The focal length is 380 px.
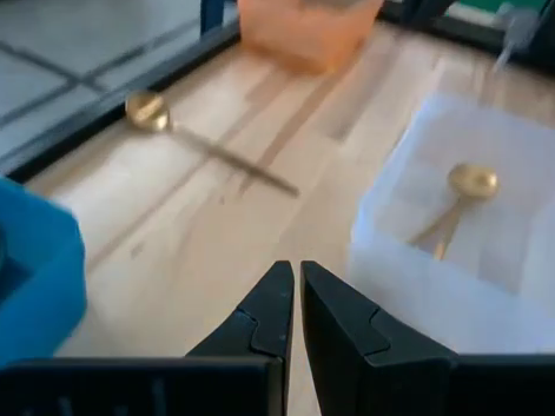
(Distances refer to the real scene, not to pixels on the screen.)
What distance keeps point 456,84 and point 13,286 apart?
19.85 inches

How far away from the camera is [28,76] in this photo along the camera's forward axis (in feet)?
6.38

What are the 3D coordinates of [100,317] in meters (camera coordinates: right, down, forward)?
(-0.102, 0.063, 0.214)

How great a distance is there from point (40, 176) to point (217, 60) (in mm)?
245

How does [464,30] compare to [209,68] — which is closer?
[209,68]

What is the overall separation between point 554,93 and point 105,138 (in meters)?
0.54

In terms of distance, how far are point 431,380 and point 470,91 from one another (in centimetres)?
51.3

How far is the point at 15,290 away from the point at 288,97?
0.30 metres

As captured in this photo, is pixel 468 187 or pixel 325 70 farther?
pixel 325 70

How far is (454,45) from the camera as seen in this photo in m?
0.57

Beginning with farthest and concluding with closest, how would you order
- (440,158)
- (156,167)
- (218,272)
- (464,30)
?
(464,30)
(440,158)
(156,167)
(218,272)

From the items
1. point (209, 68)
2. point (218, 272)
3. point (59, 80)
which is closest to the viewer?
point (218, 272)

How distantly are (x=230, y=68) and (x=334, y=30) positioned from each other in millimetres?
121

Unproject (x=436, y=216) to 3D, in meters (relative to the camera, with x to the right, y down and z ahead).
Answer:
(0.128, 0.007, 0.313)

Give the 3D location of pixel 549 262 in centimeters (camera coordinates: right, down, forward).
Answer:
(20.6, 4.1, 29.4)

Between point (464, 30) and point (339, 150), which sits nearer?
point (339, 150)

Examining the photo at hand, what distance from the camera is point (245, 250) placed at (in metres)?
0.26

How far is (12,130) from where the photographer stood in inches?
64.22

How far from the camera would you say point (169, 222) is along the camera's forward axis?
270 mm

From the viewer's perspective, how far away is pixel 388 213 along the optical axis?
0.31 meters

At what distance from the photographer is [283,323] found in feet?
0.22

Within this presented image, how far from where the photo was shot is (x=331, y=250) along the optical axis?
0.27 m

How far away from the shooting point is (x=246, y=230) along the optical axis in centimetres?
27.5
